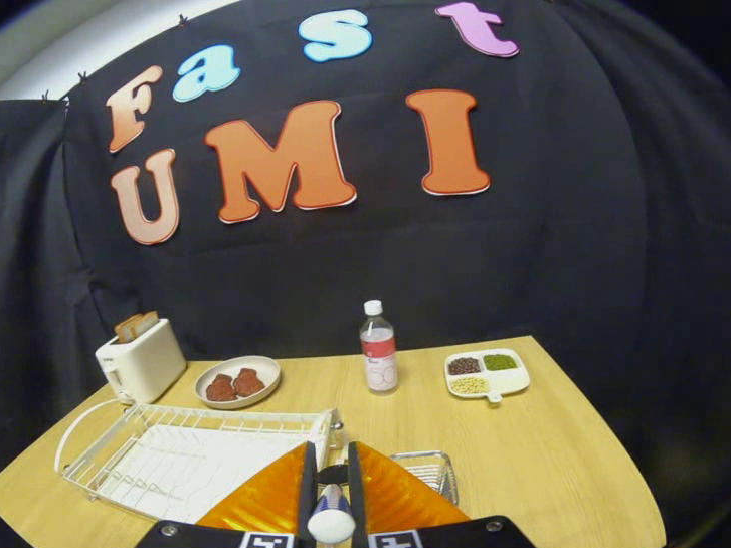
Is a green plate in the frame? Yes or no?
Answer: no
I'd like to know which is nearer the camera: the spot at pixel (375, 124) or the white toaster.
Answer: the white toaster
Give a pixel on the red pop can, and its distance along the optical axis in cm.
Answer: red pop can not found
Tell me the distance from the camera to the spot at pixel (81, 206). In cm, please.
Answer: 76 cm
